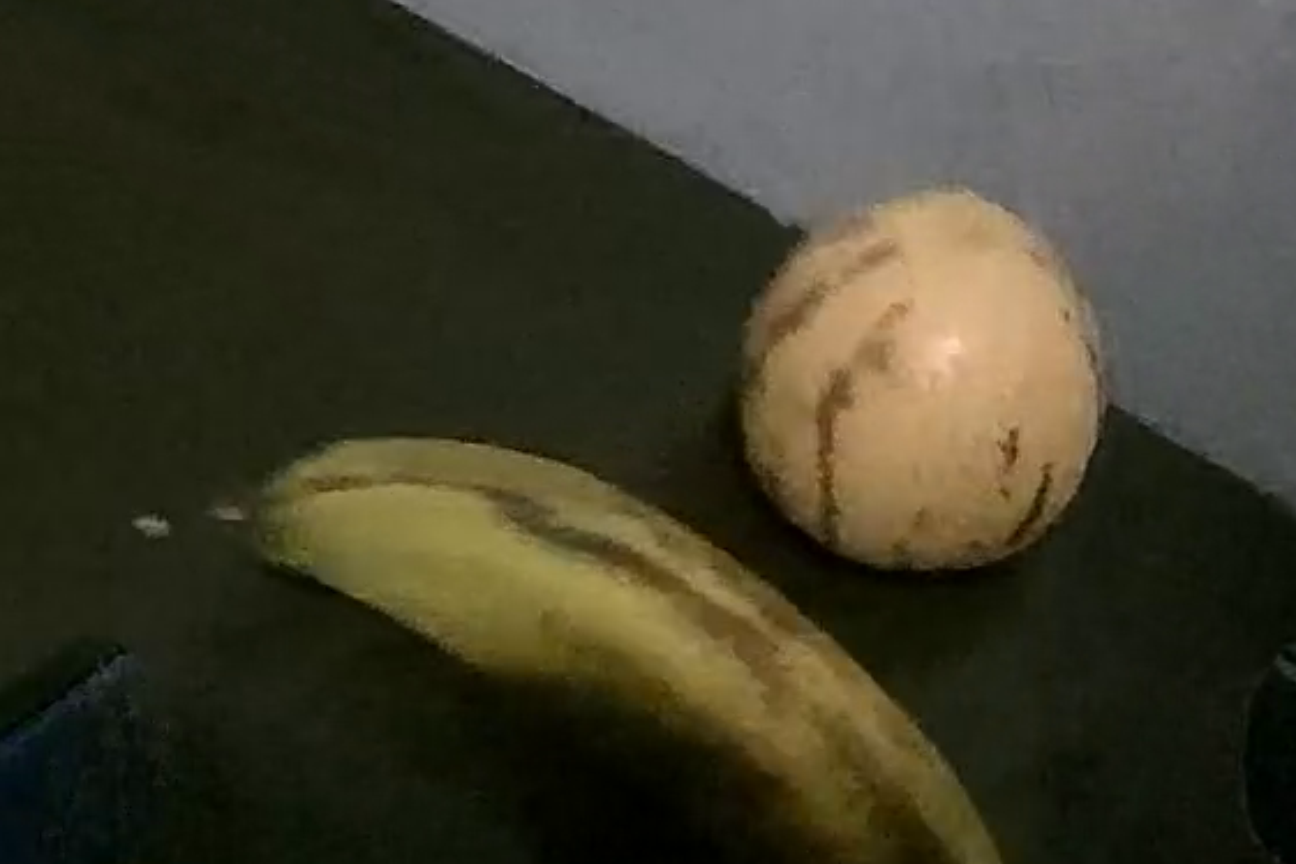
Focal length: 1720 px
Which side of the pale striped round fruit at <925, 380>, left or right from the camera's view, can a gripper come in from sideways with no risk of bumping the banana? right
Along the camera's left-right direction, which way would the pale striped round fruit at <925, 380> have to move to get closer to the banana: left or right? left
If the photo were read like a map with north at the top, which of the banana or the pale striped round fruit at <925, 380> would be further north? the pale striped round fruit
